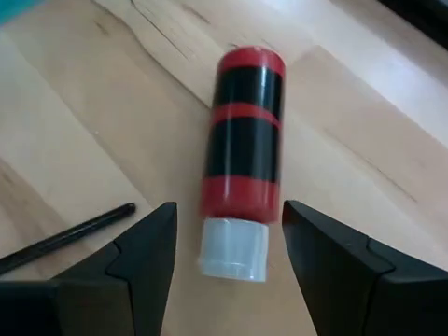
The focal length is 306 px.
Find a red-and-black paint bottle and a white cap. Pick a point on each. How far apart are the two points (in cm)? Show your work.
Red-and-black paint bottle: pixel (245, 154), depth ≈ 12.0 cm
White cap: pixel (234, 251), depth ≈ 11.4 cm
Gap in the image plane ≈ 3.7 cm
Depth gap = 12.0 − 11.4 = 0.6 cm
Total distance = √(gap in the image plane² + depth gap²) = √(3.7² + 0.6²) = 3.7 cm
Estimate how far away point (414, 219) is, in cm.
14.5
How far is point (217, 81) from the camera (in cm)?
13.9
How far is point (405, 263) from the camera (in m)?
0.064
